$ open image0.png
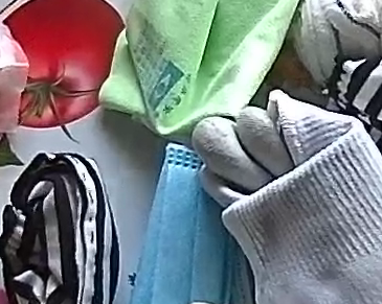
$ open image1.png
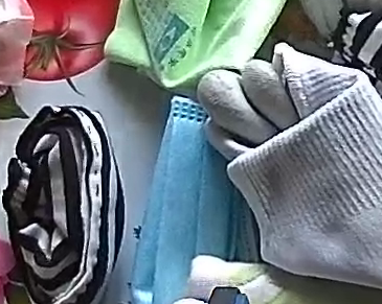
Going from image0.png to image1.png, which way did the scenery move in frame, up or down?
up
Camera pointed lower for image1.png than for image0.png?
yes
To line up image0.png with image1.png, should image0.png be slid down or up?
up
